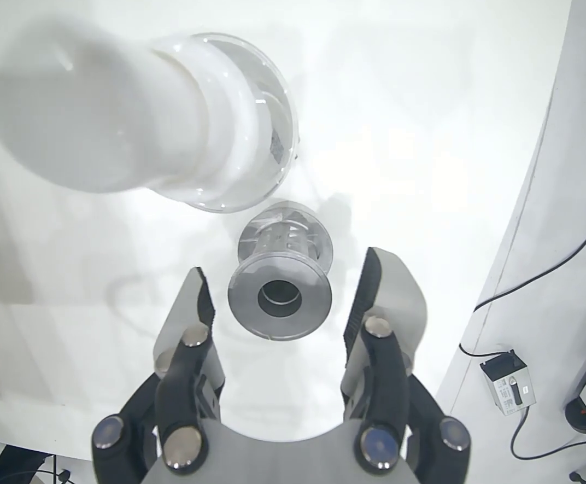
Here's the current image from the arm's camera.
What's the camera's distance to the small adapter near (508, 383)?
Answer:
approx. 32.2 inches
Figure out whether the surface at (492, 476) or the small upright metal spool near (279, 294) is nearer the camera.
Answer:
the small upright metal spool near (279, 294)
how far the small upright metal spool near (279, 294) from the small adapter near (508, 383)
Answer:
approx. 43.3 inches
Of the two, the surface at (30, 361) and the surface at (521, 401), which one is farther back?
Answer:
the surface at (521, 401)
